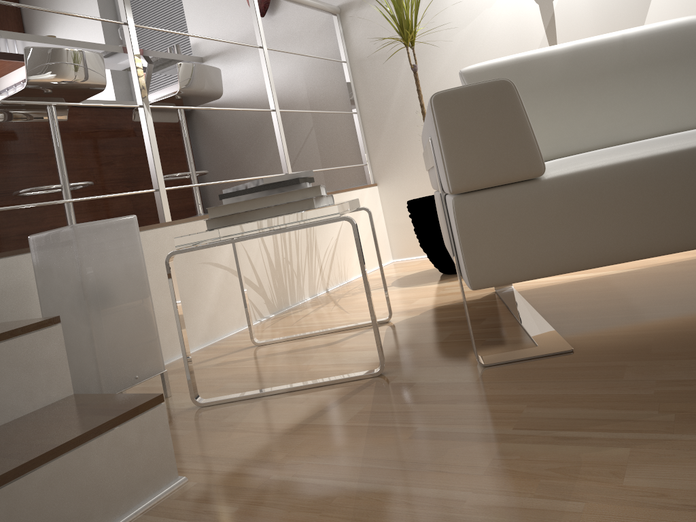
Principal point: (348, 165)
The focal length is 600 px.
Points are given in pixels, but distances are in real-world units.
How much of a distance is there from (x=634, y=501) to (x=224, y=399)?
942 mm

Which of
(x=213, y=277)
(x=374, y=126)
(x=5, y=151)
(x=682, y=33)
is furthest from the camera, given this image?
(x=374, y=126)

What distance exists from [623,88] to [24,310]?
1762 mm

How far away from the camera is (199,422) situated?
129 cm

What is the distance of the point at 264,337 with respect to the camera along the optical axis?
2.03 metres

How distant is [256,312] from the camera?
2.33 metres

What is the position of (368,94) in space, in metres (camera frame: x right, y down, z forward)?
(0.12, -0.40, 3.37)

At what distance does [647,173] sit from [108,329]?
1231mm

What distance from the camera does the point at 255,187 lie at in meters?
1.50

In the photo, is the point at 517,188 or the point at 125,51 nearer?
the point at 517,188

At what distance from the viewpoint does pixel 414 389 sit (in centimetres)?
121

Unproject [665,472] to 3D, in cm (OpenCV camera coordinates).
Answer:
(39, 38, 74)

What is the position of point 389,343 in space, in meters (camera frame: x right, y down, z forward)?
(0.11, 0.48, 1.61)

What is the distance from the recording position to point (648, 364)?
1.09 metres

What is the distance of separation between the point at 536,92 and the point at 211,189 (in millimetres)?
2737

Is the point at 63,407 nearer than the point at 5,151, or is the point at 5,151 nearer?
the point at 63,407

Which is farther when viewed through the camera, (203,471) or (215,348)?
(215,348)

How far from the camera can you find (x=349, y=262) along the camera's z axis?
297 cm

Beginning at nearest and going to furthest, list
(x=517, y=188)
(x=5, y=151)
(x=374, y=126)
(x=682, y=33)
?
1. (x=517, y=188)
2. (x=682, y=33)
3. (x=5, y=151)
4. (x=374, y=126)

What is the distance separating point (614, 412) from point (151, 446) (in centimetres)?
74

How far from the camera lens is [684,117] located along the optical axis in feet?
5.49

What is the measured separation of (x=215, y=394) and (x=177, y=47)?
2.96 m

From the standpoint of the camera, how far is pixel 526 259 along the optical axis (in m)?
1.12
